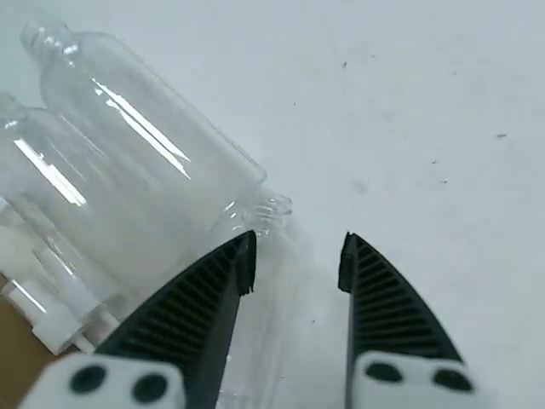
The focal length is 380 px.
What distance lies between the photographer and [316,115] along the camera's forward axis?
0.578ft

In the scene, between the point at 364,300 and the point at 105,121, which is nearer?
the point at 364,300

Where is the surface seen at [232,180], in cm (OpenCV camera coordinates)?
(-2.3, -1.2, 18.4)

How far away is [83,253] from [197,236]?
0.049 m

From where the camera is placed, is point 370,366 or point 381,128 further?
point 381,128

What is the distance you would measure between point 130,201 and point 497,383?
0.600 feet

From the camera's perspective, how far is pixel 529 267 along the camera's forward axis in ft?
0.556

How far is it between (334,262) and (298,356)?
2.04 inches

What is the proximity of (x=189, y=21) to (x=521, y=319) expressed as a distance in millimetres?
203

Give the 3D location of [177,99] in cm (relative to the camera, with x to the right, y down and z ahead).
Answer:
(-4.9, -5.1, 18.4)

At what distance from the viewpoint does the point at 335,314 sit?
18.6cm

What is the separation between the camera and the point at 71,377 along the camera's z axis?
0.200ft

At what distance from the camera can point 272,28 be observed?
0.175m

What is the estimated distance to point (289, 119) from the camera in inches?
7.01

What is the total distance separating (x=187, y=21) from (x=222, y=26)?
0.056 ft

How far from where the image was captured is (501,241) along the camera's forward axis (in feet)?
0.558

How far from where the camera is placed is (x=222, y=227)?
15.3cm

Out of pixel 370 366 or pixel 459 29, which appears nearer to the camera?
pixel 370 366

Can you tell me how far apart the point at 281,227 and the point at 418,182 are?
2.60 inches

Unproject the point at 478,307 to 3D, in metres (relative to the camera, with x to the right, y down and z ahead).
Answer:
(0.090, 0.046, 0.175)

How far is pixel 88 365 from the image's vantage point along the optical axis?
0.209ft
